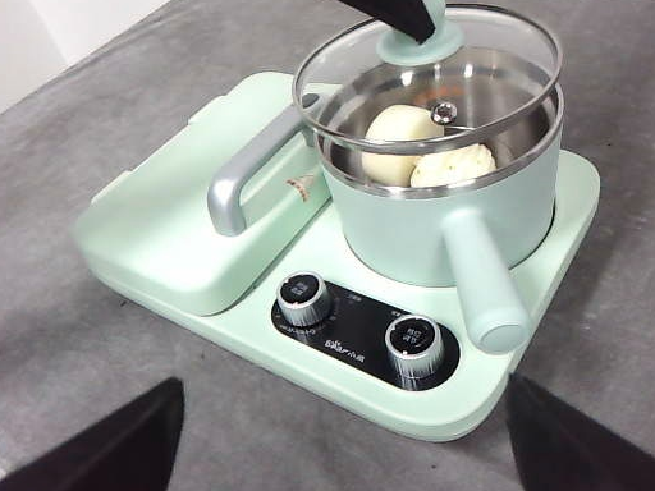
depth from camera for the point at (141, 482)
No need to be exact. Spell it out.
Answer: One hundred one millimetres.
camera to the point at (3, 85) distance pls
No need to be exact. Spell it out.
Answer: One thousand four hundred sixty millimetres.
Camera-to-point at (53, 381) range? No need to be exact. Spell it out.
Answer: Four hundred seventy-one millimetres.
Tell me how far it is between the point at (247, 458) and the point at (53, 381). No need to be exact. Spell it out.
Answer: One hundred ninety-one millimetres.
Tell me how far into the scene the point at (617, 196) sits, measured from the camera. No need to be exact. Spell it out.
Answer: Four hundred sixty-nine millimetres.
how far is it the point at (141, 482) to the point at (381, 457)
No need to be exact. Spell it out.
Answer: Two hundred eighty-five millimetres.
Camera-to-point at (577, 65) range? No need to be exact. Spell it out.
Answer: Six hundred nine millimetres.
Depth to the point at (381, 457), please. No need to be exact. Spell it out.
Answer: Three hundred sixty-three millimetres.
